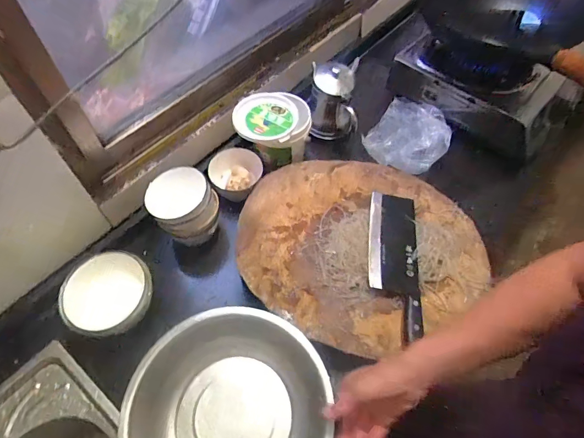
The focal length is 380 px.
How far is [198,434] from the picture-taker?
56.6 cm

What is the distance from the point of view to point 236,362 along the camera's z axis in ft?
2.05

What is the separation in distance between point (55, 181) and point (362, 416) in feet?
1.86

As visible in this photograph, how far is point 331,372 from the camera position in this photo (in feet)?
1.75

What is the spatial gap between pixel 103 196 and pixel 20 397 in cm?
33.8

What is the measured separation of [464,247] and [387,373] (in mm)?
288

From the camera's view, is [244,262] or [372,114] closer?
[244,262]

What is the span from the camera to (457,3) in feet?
3.04

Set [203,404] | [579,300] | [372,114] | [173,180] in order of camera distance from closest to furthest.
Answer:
[579,300] < [203,404] < [173,180] < [372,114]

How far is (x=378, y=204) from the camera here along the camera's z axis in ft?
2.21

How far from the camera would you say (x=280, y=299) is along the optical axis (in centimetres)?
59.8

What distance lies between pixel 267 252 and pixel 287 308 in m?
0.10

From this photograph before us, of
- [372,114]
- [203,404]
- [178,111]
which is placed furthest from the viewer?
[372,114]

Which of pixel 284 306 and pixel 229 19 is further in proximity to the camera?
pixel 229 19

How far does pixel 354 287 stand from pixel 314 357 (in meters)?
0.13

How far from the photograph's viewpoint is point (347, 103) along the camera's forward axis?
801 millimetres

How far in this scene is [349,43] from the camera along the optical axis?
97.8 cm

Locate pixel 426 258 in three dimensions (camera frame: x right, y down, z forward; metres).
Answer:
(0.223, 0.065, 0.622)

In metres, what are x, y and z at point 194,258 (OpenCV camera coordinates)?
(-0.203, 0.083, 0.783)

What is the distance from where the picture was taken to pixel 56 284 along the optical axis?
64.4cm

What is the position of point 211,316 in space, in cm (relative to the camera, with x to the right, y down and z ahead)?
(-12.4, 14.9, 57.4)

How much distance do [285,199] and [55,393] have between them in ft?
1.62

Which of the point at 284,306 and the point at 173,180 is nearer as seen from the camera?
the point at 284,306
